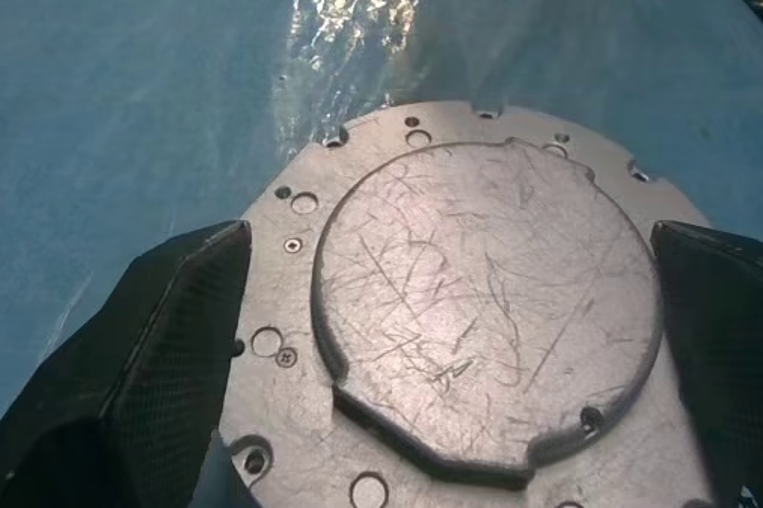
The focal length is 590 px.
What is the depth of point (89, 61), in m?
0.203
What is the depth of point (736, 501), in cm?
7.8
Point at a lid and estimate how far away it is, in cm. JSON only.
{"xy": [489, 303], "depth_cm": 9.3}
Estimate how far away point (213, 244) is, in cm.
8.8
